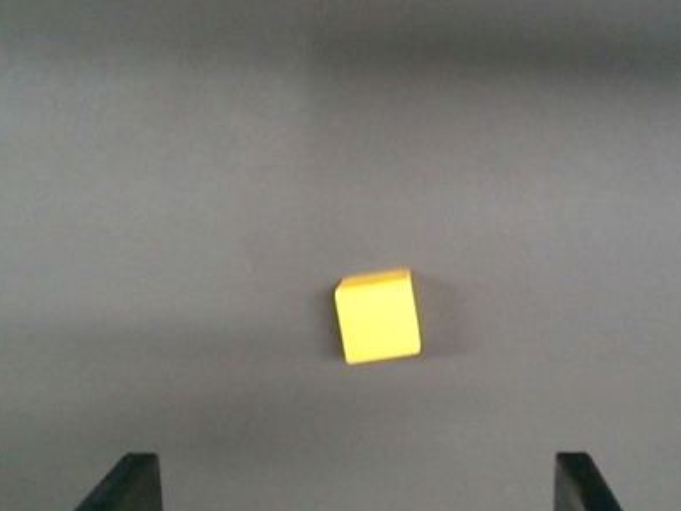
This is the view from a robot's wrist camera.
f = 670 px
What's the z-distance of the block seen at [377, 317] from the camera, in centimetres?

about 44.1 cm

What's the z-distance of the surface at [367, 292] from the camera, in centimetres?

about 44.0 cm

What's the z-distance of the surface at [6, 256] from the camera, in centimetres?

about 51.4 cm

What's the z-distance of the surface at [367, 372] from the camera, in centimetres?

about 49.9 cm

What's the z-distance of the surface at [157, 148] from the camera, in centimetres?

about 49.4 cm

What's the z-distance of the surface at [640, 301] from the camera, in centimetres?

about 47.4 cm

